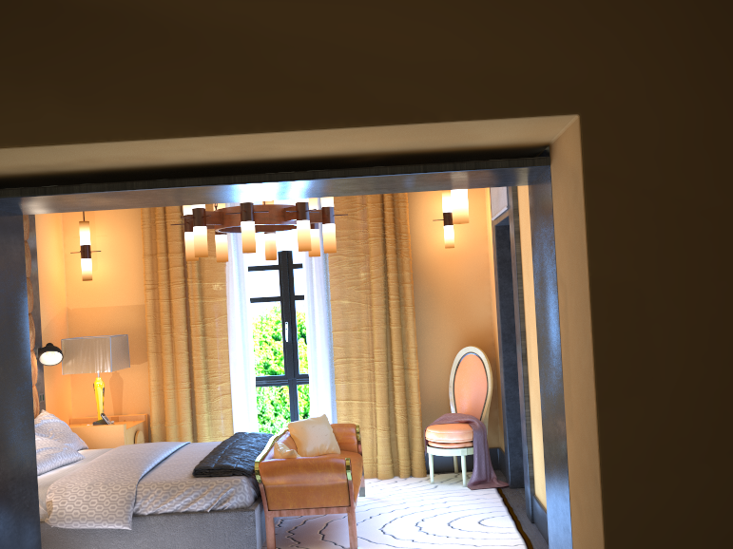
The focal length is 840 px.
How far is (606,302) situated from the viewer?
9.50 feet

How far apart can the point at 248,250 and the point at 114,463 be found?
1.76 metres

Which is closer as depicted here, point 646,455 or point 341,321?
point 646,455

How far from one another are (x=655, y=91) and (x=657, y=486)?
1366 mm

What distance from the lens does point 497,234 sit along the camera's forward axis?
6897 mm

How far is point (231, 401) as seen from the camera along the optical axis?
299 inches

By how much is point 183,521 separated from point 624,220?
140 inches

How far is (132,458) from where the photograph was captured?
5.83 meters

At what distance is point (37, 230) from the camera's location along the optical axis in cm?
729

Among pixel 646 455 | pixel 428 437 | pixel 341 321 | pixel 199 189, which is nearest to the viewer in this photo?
pixel 646 455

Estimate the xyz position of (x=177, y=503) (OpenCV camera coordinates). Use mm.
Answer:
(-1181, 1435, 5255)

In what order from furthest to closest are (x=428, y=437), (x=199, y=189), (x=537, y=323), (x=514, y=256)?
(x=428, y=437) > (x=514, y=256) > (x=537, y=323) > (x=199, y=189)

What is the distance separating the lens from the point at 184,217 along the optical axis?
5.86m

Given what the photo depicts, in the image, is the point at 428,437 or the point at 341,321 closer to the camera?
the point at 428,437

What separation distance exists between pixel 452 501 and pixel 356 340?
5.79ft

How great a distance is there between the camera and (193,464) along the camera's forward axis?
572 centimetres

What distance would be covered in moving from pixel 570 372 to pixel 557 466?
596mm

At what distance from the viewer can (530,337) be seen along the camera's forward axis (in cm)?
563

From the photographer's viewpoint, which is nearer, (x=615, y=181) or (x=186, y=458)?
(x=615, y=181)

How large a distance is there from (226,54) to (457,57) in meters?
0.80

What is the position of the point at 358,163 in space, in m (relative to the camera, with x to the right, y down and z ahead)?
(-0.03, -0.48, 3.70)

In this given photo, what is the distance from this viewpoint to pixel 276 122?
2.95 meters

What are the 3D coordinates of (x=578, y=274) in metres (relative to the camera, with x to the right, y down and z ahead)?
(0.77, 0.00, 3.05)
